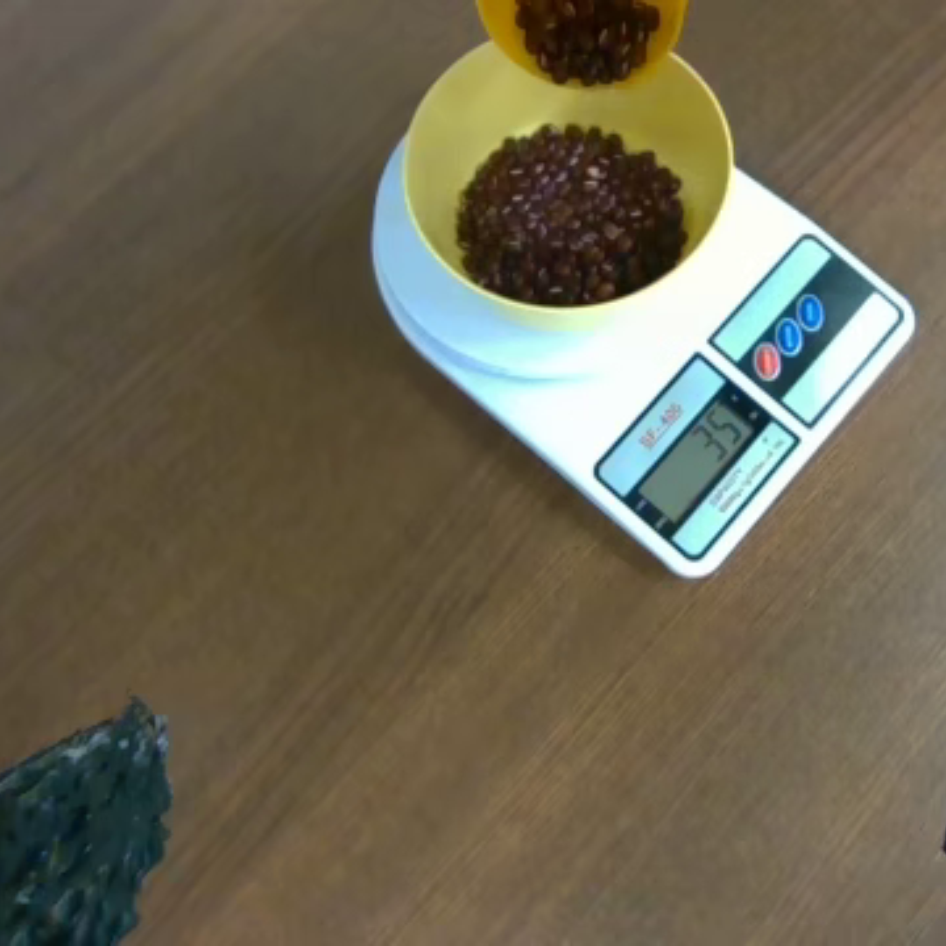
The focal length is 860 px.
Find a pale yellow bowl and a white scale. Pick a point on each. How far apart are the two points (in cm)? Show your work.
Pale yellow bowl: pixel (487, 103), depth: about 33.7 cm
White scale: pixel (681, 405), depth: about 34.7 cm
Offset across the image: about 14.2 cm
Depth offset = 34.7 - 33.7 = 1.0 cm
Straight-line distance = sqrt(offset across the image^2 + depth offset^2) = sqrt(14.2^2 + 1.0^2) = 14.2 cm
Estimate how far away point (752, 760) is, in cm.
33.1
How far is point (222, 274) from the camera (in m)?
0.40
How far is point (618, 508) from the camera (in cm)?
33.9
